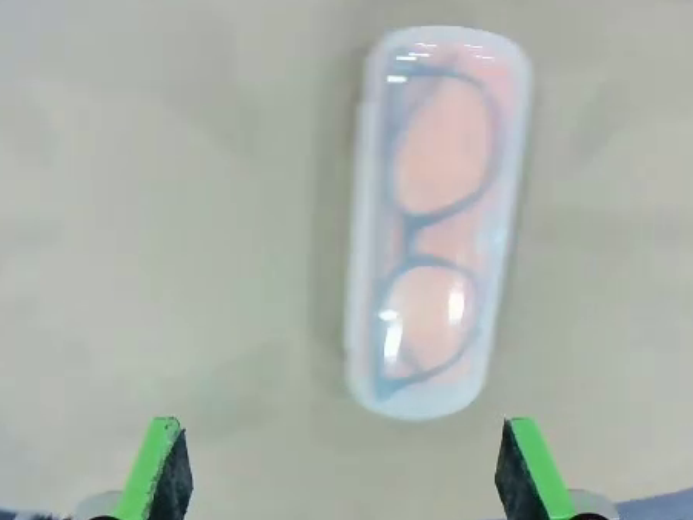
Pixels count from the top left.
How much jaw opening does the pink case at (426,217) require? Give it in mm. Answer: 72 millimeters
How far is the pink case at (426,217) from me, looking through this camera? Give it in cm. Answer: 23.6 centimeters
